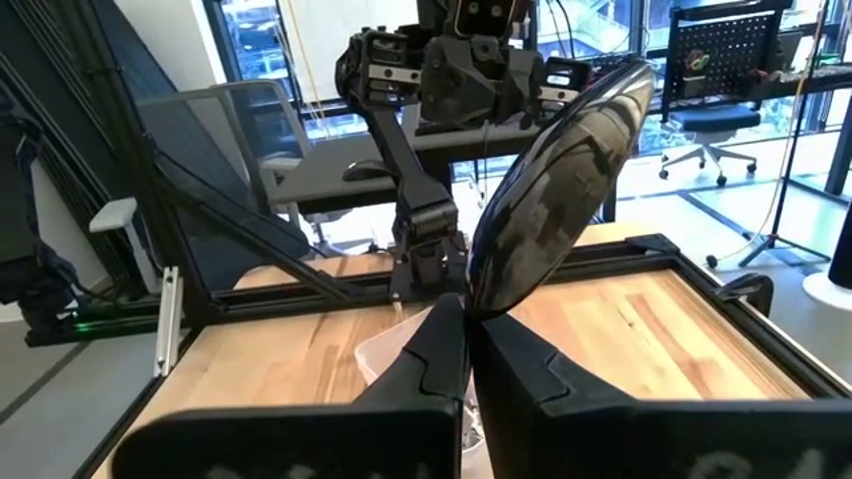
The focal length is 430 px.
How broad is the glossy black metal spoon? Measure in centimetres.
1.8
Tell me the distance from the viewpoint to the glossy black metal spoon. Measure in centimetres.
7.9
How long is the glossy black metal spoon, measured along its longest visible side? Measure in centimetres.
6.0
